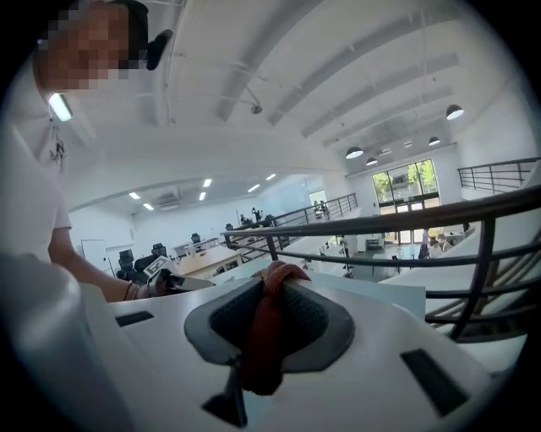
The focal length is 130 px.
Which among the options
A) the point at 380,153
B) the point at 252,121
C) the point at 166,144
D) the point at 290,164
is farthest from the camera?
the point at 380,153

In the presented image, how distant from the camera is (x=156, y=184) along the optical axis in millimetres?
1787

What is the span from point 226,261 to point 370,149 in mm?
7303

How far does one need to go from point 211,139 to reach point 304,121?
2.97 m

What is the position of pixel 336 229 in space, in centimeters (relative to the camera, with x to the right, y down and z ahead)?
(34.6, 6.7, 62.7)

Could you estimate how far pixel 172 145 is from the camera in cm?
193.8

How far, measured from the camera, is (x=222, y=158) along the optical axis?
8.418 feet

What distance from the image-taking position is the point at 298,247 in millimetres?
3233

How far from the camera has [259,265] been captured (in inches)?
40.63

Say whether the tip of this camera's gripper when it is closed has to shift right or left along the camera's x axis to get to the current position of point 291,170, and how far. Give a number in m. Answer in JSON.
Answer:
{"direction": "right", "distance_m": 0.634}

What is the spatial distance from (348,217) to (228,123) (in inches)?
237.85

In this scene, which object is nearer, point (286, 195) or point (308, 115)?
point (308, 115)

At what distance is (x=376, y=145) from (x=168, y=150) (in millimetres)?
7578

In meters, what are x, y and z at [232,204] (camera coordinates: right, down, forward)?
(-2.162, -0.650, 6.894)

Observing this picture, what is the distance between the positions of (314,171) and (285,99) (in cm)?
266.6

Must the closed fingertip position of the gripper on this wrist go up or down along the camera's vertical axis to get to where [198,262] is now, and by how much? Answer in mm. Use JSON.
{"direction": "down", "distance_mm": 592}

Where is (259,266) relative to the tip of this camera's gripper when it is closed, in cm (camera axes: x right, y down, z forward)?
(-8.5, 36.4, 91.5)

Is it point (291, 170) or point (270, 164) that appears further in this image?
point (291, 170)

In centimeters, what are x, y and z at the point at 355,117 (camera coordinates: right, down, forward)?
(287.6, -337.1, 322.7)

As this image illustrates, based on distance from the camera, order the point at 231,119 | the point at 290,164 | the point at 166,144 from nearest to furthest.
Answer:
the point at 166,144 → the point at 231,119 → the point at 290,164

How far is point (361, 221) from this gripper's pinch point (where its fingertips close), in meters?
0.60

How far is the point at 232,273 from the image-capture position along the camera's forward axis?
975 millimetres

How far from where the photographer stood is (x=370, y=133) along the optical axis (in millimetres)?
3963

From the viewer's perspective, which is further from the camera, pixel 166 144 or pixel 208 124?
pixel 208 124

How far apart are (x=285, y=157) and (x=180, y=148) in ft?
9.09

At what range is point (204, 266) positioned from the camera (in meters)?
1.37

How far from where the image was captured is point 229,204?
269.24 inches
